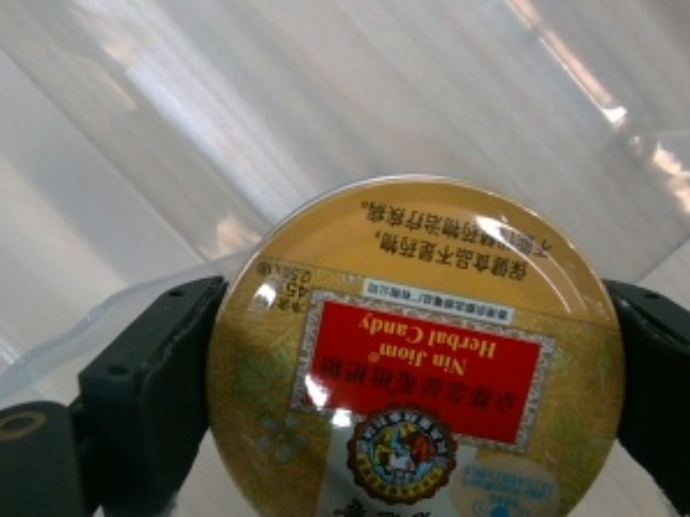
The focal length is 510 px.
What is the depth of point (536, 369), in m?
0.072
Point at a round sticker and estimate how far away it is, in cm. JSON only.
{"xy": [415, 362], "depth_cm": 7.1}
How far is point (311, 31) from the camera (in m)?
0.156
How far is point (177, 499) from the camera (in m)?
0.180
